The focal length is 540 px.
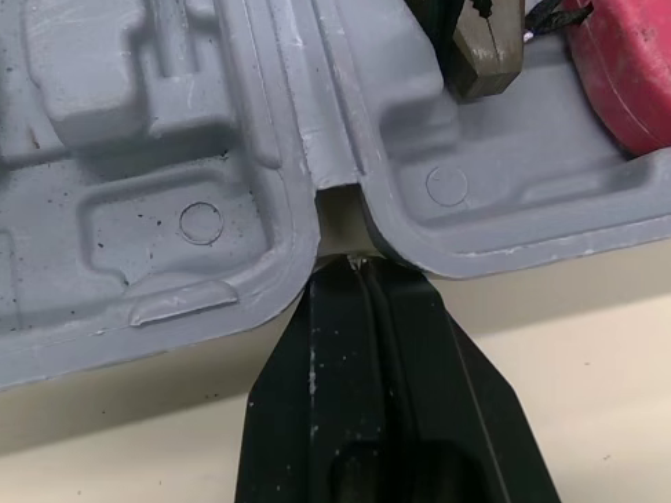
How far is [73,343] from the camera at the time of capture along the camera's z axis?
7.4 centimetres

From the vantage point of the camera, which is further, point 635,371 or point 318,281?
point 635,371

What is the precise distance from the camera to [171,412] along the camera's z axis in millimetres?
94

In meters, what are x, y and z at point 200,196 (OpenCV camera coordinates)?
(-0.025, -0.010, 0.097)

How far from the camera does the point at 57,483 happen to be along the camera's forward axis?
9.0cm

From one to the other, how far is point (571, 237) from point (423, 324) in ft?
0.107

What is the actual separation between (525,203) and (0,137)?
0.319 ft

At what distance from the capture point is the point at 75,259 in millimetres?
92

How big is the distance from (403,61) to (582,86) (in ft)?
0.140

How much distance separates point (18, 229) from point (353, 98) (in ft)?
0.205

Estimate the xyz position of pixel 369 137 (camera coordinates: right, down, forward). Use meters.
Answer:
(0.006, -0.019, 0.089)

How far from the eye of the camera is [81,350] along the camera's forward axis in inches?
2.92

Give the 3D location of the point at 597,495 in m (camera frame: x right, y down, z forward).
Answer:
(0.048, 0.045, 0.101)

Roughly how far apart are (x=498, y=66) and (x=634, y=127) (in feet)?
0.097

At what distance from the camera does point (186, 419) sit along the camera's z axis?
0.094 metres

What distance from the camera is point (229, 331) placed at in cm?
7.6

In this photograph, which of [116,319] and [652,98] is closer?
[116,319]

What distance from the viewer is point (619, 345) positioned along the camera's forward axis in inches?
4.18

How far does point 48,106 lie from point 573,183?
0.314ft

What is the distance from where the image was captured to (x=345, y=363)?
6.8cm
